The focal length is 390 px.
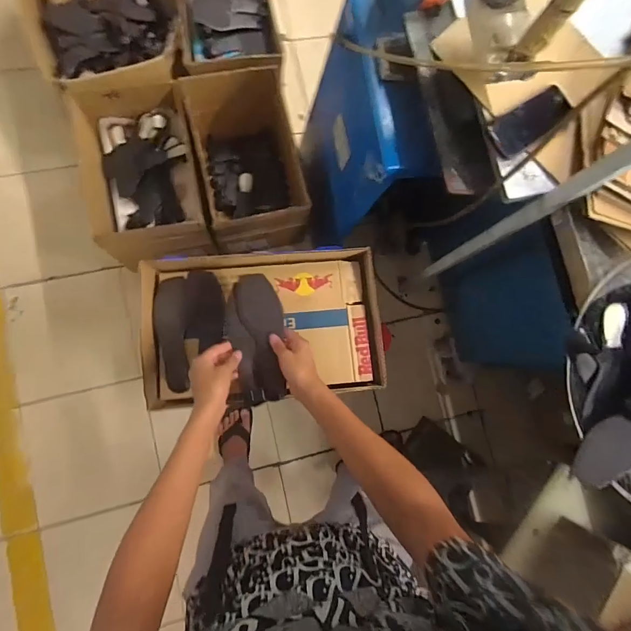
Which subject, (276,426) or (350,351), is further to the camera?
(276,426)

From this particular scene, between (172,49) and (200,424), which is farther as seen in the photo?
(172,49)

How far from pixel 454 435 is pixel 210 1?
5.496 ft

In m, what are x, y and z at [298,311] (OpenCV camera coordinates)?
(-0.035, -0.008, 0.806)

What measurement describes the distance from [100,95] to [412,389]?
4.753 feet

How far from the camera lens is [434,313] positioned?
1.519 m

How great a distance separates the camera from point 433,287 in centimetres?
148.7

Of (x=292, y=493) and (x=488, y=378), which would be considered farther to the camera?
(x=488, y=378)

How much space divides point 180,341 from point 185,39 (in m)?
1.011

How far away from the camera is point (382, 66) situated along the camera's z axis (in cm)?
81.5

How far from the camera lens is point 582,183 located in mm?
625

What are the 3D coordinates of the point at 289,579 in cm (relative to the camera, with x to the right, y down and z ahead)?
(-2.8, 28.0, 41.6)

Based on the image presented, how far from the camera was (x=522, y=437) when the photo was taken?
143.2 cm

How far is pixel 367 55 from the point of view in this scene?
808 millimetres

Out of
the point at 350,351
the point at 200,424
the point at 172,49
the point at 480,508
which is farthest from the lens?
the point at 480,508

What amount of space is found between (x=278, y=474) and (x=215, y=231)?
845mm

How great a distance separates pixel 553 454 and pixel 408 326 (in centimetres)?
66.9

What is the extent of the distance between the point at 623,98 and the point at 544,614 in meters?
0.752

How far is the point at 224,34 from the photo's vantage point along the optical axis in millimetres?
1245

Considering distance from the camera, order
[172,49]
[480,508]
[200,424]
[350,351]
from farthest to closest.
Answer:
[480,508]
[172,49]
[350,351]
[200,424]

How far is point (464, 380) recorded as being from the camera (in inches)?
59.40

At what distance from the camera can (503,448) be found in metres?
1.476

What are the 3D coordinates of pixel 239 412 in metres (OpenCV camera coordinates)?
(-0.264, 0.337, 1.355)
